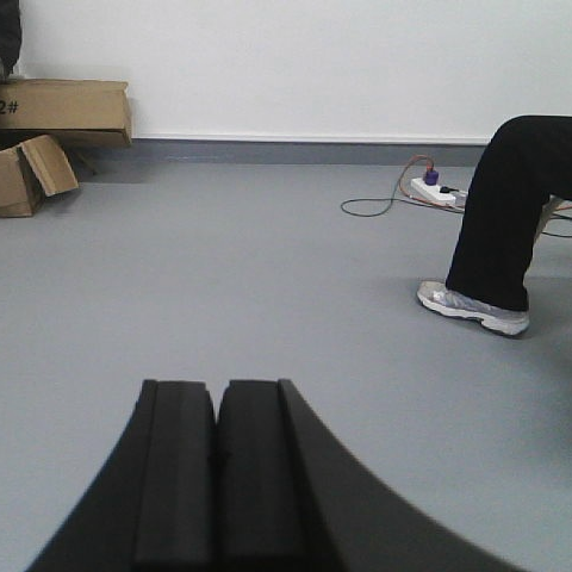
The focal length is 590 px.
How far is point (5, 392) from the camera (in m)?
1.393
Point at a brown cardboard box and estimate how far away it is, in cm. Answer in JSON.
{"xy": [82, 112], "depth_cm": 223.8}
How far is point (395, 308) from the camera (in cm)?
172.3
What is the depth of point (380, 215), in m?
2.234
